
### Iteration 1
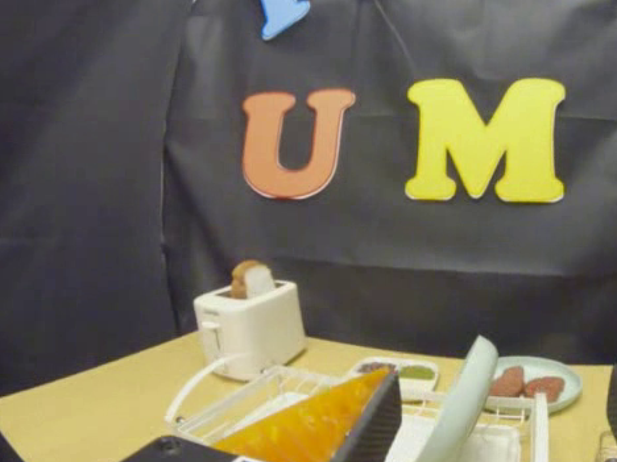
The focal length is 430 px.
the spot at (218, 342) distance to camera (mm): 718

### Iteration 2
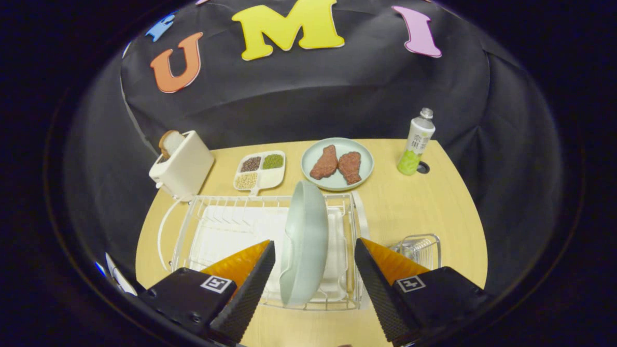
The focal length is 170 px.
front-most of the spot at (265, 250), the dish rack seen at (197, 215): spot at (265, 250)
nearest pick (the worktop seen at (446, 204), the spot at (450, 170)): worktop seen at (446, 204)

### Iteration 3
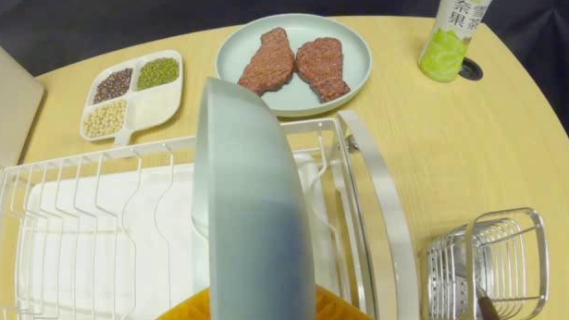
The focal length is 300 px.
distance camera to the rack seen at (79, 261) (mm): 262
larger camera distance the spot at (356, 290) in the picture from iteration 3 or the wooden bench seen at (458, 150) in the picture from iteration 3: wooden bench seen at (458, 150) in the picture from iteration 3
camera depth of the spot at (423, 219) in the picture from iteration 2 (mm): 325
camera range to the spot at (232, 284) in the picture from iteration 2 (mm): 64
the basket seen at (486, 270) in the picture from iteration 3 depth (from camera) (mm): 226
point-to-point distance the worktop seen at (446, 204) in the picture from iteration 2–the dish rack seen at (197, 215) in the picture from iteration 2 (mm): 725
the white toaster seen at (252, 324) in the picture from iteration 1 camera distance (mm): 731
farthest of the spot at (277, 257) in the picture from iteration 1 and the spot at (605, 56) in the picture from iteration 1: spot at (277, 257) in the picture from iteration 1
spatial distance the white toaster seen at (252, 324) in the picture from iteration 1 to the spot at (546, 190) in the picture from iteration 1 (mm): 658
